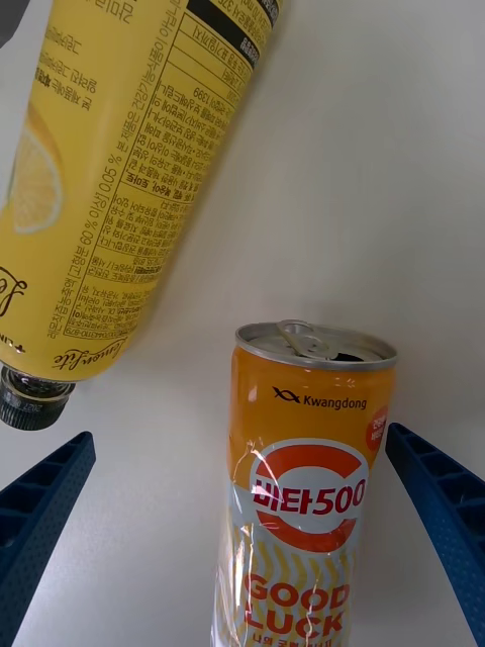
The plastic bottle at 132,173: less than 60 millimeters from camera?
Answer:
No.
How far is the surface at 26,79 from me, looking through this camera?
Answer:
209 millimeters.
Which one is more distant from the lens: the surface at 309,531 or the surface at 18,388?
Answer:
The surface at 18,388.
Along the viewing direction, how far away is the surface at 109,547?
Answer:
232 millimeters.
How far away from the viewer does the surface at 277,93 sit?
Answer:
150 millimeters.
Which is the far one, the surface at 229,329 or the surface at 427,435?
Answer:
The surface at 229,329.
